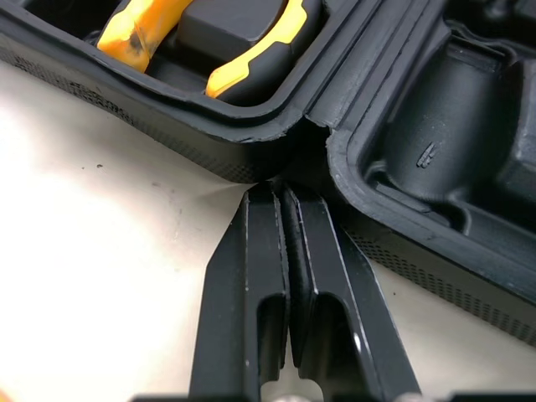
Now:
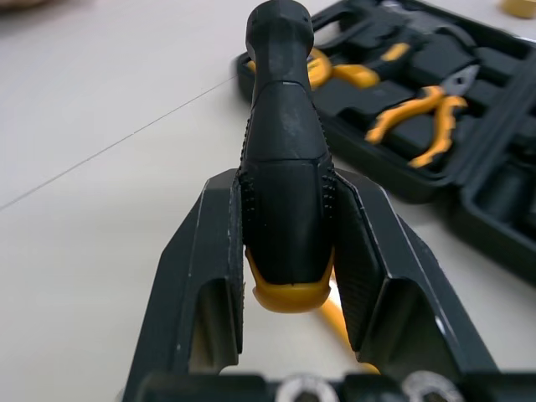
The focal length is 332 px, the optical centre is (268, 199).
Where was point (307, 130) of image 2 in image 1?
moved
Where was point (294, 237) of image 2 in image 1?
moved
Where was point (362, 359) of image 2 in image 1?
on the gripper
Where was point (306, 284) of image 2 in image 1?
moved
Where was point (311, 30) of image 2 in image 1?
out of view
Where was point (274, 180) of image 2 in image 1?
moved
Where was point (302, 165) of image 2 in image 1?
moved
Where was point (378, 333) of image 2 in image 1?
on the gripper
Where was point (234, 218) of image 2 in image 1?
on the gripper
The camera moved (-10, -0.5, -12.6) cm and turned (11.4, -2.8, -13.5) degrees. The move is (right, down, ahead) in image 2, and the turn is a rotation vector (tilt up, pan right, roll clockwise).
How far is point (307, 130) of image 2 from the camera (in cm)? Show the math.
Same point in image 1: it moved, so can't triangulate
Estimated depth ≈ 8.8 cm
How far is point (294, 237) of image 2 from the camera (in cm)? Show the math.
Same point in image 1: it moved, so can't triangulate
Estimated depth ≈ 7.9 cm
